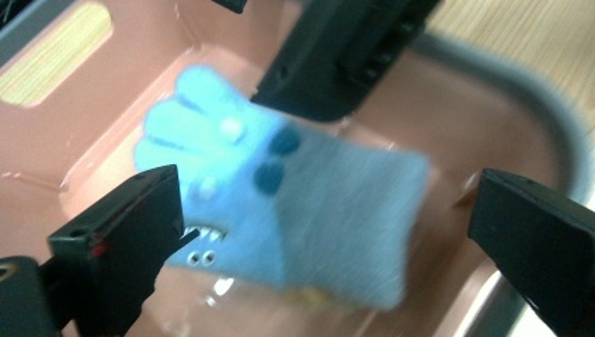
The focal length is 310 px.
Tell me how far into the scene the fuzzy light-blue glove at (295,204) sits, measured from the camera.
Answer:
Somewhere near 12.1cm.
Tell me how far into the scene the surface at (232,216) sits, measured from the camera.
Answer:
Somewhere near 12.6cm.
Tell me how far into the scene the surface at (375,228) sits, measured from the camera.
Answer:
Somewhere near 10.6cm.
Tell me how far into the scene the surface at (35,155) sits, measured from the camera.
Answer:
Somewhere near 20.7cm.
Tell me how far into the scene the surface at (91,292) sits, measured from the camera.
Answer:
Somewhere near 5.7cm.
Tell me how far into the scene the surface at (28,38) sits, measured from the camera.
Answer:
Somewhere near 17.7cm.
